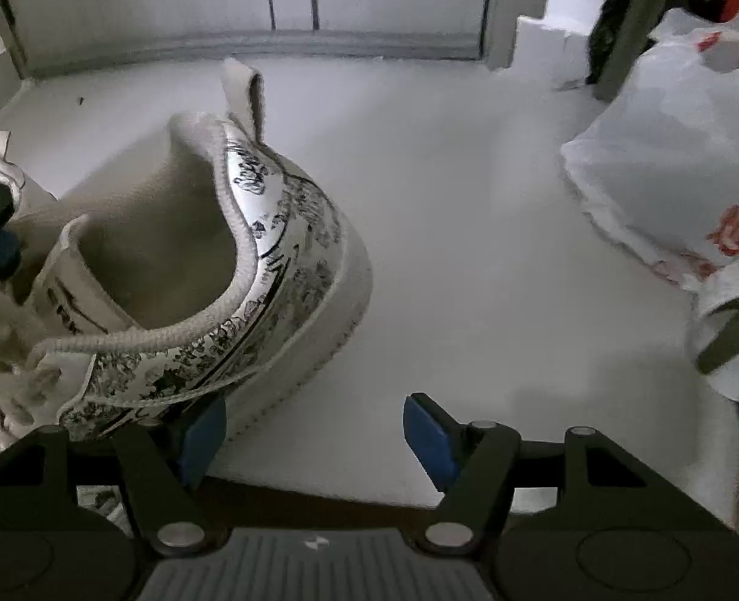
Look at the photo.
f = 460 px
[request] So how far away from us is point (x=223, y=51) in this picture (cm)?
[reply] The camera is 51.5 cm from point (x=223, y=51).
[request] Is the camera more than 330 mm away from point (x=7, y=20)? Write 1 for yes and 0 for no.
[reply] 1
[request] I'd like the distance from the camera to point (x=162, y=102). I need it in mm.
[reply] Looks like 467 mm.
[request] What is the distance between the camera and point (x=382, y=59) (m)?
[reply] Looks like 0.520 m.
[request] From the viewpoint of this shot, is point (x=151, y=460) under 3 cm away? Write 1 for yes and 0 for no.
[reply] 0
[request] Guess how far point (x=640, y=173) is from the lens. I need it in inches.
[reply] 12.1 in from the camera.
